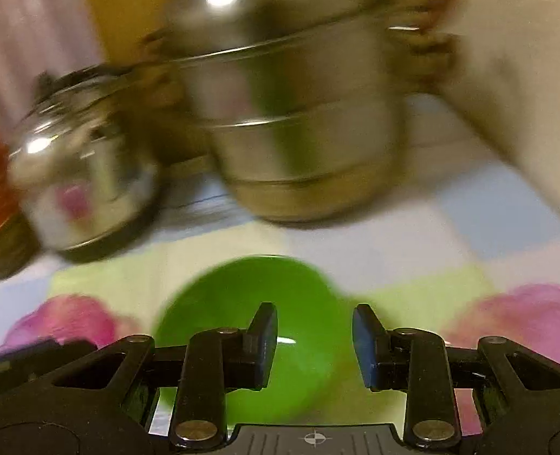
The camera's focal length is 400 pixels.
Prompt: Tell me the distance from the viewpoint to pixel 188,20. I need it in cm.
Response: 31.2 cm

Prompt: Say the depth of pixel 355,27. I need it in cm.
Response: 29.5 cm

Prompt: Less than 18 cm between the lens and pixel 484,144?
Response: no

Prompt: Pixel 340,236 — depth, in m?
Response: 0.411 m

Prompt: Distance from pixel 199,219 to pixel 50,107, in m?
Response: 0.240 m

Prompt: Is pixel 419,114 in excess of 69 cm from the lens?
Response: no

